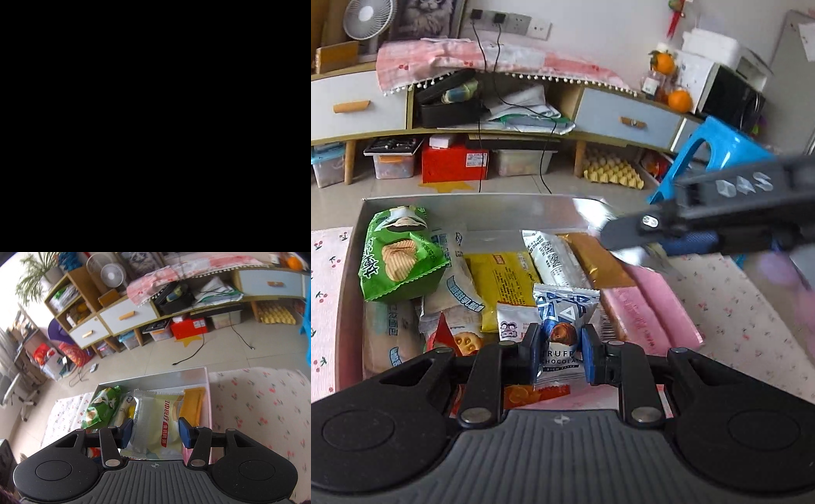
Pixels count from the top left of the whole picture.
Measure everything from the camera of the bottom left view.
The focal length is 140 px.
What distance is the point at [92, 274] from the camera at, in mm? 707
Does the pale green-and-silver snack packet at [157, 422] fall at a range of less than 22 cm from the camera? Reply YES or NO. YES.
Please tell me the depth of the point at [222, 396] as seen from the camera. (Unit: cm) 23.4
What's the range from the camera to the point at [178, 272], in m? 0.596
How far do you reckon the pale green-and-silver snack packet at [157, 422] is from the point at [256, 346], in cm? 78.2
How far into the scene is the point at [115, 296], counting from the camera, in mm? 785
